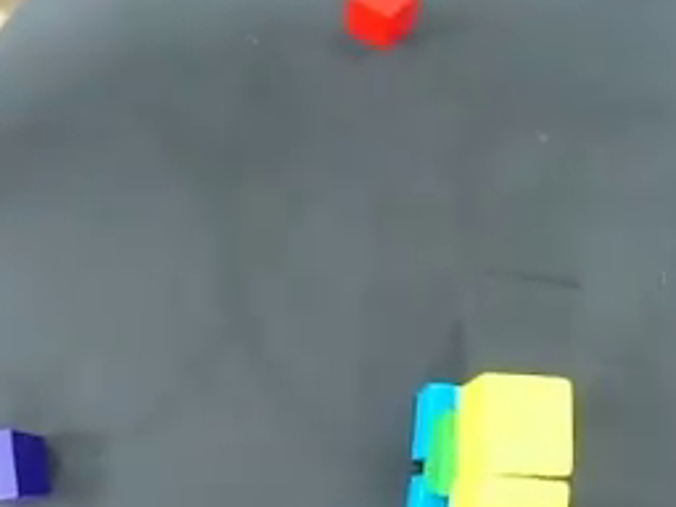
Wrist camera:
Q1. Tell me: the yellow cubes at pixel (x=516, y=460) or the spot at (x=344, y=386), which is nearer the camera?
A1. Should be the yellow cubes at pixel (x=516, y=460).

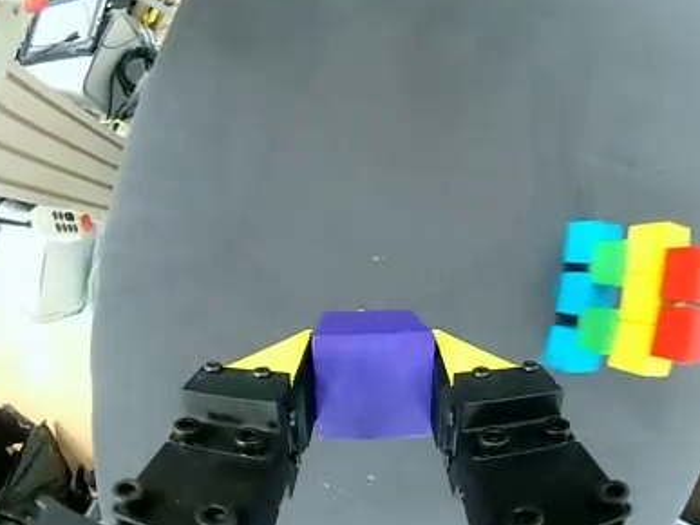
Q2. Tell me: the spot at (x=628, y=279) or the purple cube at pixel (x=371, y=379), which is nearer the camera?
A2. Should be the purple cube at pixel (x=371, y=379).

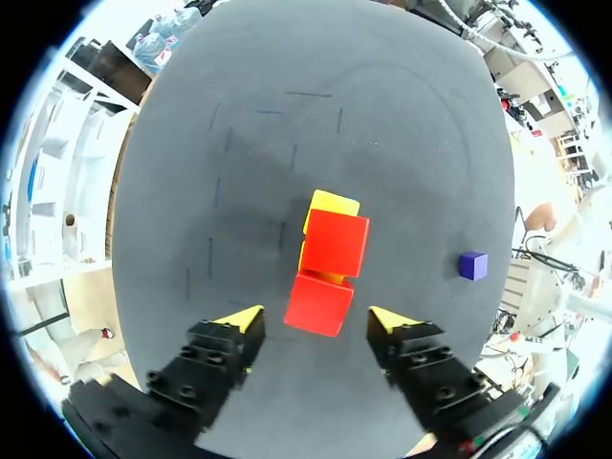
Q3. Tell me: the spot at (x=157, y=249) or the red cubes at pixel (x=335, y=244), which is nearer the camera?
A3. Should be the red cubes at pixel (x=335, y=244).

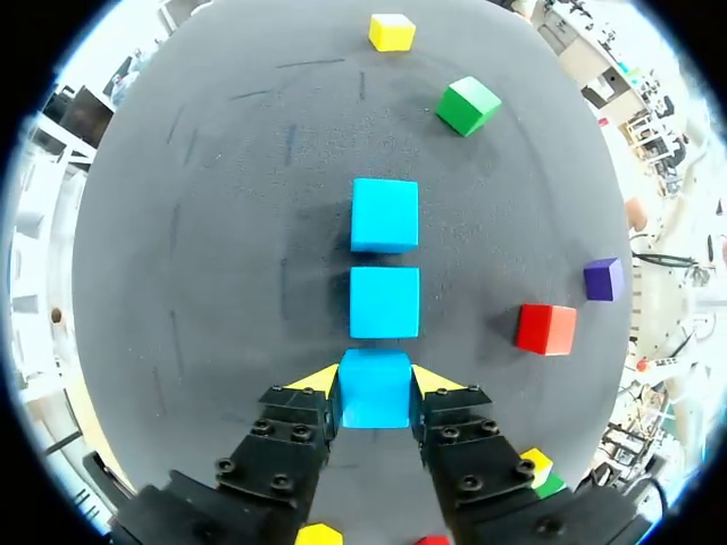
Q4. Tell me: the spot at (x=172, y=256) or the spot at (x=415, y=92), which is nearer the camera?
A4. Should be the spot at (x=172, y=256).

